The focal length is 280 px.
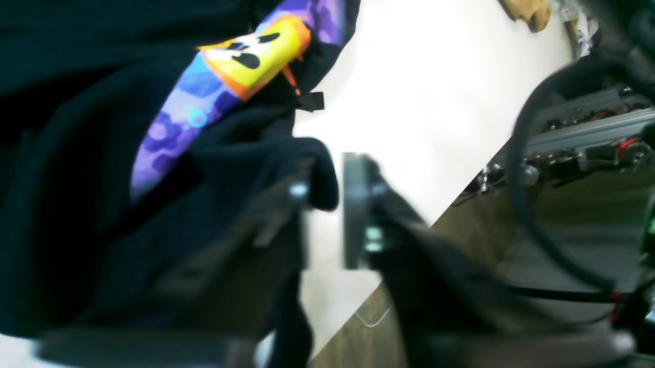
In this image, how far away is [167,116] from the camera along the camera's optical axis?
0.179m

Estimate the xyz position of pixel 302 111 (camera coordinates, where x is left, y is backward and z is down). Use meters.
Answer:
(0.028, -0.256, -0.069)

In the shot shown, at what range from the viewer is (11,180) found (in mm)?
137

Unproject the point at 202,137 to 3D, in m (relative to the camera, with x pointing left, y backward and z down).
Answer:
(0.087, -0.185, -0.033)

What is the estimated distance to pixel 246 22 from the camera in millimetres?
225

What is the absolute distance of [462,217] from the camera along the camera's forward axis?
193.9 centimetres

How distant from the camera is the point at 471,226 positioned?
1.978 meters

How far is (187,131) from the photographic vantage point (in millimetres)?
182

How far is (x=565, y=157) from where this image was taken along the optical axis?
70.4cm

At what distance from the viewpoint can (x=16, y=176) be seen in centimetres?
13.8

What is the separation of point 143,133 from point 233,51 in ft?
0.273

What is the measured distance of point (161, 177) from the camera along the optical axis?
0.175 metres

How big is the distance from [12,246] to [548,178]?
38.42 inches

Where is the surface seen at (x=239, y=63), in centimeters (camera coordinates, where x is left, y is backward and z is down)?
(6.6, -19.6, -8.7)

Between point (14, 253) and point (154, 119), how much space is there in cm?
9.9
